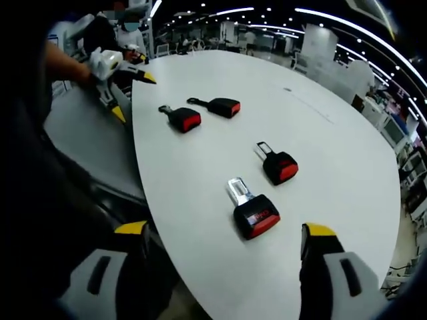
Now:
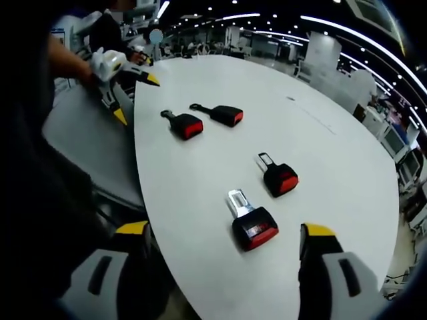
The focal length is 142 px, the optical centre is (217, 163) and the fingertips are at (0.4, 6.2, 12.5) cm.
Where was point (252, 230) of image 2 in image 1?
[253, 218]
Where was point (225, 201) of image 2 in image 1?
[225, 190]
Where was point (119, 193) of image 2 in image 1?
[120, 187]
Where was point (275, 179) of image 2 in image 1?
[274, 167]
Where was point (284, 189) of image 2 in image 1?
[284, 177]
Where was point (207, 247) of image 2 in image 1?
[209, 236]
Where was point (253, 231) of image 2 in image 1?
[254, 219]
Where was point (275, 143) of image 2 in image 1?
[273, 132]
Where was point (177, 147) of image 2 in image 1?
[175, 139]
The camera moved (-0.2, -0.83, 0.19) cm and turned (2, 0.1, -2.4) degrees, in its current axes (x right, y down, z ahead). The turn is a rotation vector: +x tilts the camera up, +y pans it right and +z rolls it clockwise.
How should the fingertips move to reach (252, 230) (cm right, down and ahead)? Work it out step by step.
Match in image 1: (253, 218)
Lens distortion: small
With the camera's turn undone = (253, 218) rotated by (-2, -0.1, 2.4) degrees = (251, 225)
Shift in y = 225 - 230 = -5 px, too small to triangulate
Estimated depth: about 15.2 cm
Right of the camera: about 4.1 cm
Down from the camera: about 8.0 cm
From the fingertips = (right, down, depth) - fingertips = (4.1, 8.0, 15.2) - (0.4, 6.2, 12.5) = (3.7, 1.8, 2.7) cm
Between the fingers? no
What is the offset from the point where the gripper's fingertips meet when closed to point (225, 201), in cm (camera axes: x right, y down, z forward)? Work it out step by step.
Match in image 1: (225, 190)
Lens distortion: small
With the camera's turn undone = (225, 190) rotated by (-2, -0.1, 2.4) degrees = (224, 195)
Shift in y = 195 - 201 = -6 px, too small to triangulate
Estimated depth: about 20.6 cm
Right of the camera = (x - centre x) * depth / focal length = (225 - 217) * 20.6 / 142 = 1.2 cm
Down from the camera = (y - centre y) * depth / focal length = (201 - 163) * 20.6 / 142 = 5.5 cm
From the fingertips = (right, down, depth) - fingertips = (1.2, 5.5, 20.6) - (0.4, 6.2, 12.5) = (0.8, -0.7, 8.1) cm
Between the fingers? no
